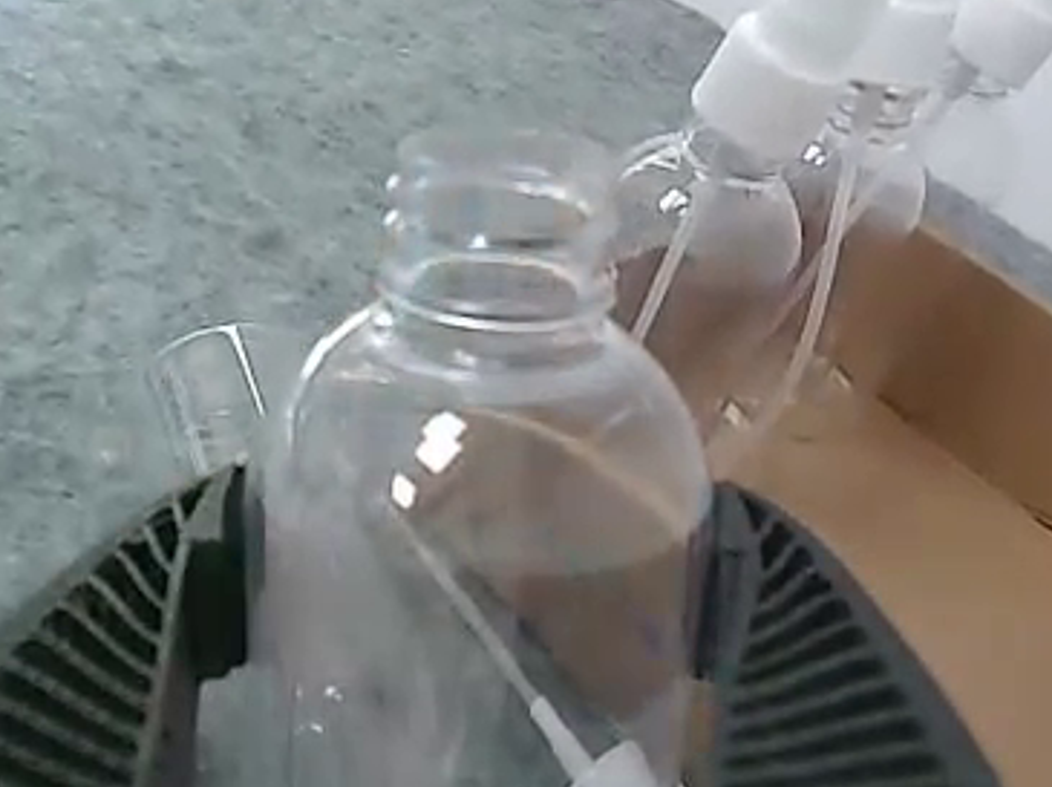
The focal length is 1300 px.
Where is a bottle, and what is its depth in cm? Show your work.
Location: (488, 482)
Edges: (263, 528), (701, 544)
Apparent span = √((701 − 263)² + (544 − 528)²) = 438 px
True span ≈ 4.0 cm
Depth = focal length × true span ÷ apparent span = 1300 × 4.0 ÷ 438 = 11.9 cm
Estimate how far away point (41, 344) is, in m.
0.304
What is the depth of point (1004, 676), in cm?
30.2
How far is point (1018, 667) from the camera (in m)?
0.306
